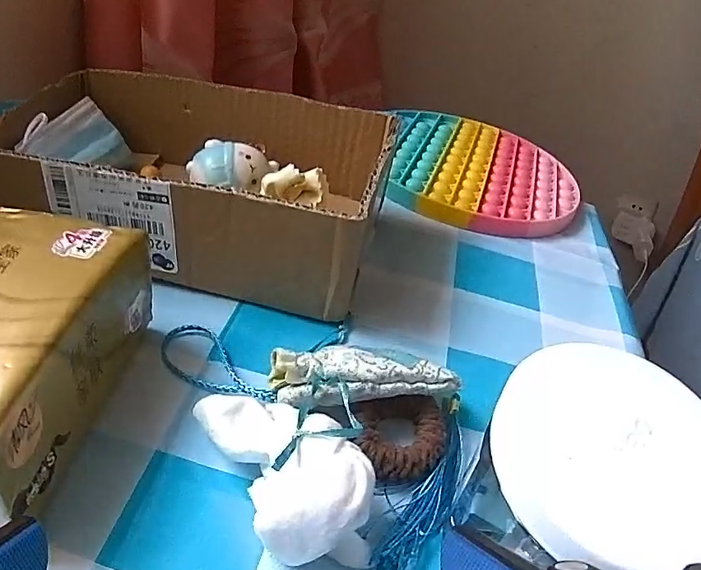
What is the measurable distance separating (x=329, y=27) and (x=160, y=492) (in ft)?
2.516

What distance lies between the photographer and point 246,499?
0.723ft

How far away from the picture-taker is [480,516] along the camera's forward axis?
0.201 metres

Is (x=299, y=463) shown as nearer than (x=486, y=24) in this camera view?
Yes

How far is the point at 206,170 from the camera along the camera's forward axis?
0.348 m

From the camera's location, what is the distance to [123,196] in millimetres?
288

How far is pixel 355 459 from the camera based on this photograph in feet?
0.640

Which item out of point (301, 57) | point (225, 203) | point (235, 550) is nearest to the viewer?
point (235, 550)

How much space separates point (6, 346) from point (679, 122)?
1210mm

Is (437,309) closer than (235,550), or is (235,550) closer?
(235,550)

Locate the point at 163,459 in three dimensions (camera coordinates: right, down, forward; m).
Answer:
(-0.074, 0.068, 0.228)

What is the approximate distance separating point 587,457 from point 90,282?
18.5 centimetres

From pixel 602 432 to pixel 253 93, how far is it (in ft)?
0.981

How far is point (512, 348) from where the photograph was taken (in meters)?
0.326

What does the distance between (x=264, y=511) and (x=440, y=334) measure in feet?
0.546

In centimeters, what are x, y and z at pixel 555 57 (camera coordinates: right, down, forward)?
(39.2, -43.1, 105.0)

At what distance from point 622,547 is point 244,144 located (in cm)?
30.1

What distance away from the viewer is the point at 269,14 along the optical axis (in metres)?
0.629

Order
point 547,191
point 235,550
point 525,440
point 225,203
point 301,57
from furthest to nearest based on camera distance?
point 301,57 → point 547,191 → point 225,203 → point 235,550 → point 525,440

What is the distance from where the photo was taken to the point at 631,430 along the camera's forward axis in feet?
0.610

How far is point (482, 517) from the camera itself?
0.659ft

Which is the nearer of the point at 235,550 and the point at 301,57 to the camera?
the point at 235,550

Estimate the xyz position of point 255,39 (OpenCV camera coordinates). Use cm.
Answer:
(-9.5, -27.6, 63.9)
